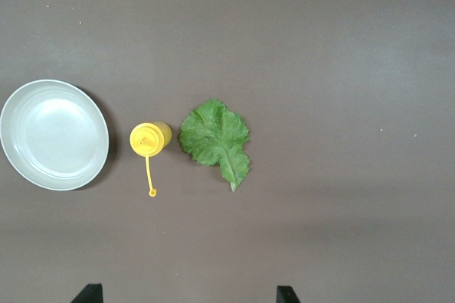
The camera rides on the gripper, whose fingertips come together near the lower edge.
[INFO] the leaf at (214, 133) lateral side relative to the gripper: right
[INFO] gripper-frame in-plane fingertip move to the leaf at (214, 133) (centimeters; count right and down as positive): (1.9, -10.9)
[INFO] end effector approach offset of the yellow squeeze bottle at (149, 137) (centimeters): 25.2
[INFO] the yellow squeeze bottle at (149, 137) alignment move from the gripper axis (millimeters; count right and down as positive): (-71, -96)
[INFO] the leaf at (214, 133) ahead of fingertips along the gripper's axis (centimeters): 38.8
